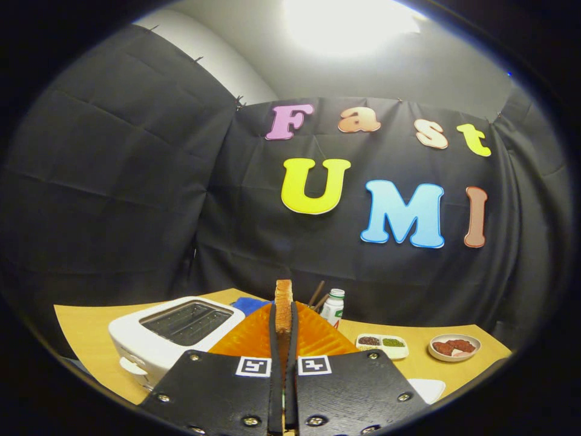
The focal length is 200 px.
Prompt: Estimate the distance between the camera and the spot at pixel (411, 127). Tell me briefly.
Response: About 80.6 centimeters.

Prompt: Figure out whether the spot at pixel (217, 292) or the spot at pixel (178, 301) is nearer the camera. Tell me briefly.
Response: The nearer one is the spot at pixel (178, 301).

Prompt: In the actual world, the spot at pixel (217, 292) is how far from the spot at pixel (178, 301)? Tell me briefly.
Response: It's about 53.6 centimeters.

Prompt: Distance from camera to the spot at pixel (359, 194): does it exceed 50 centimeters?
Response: yes

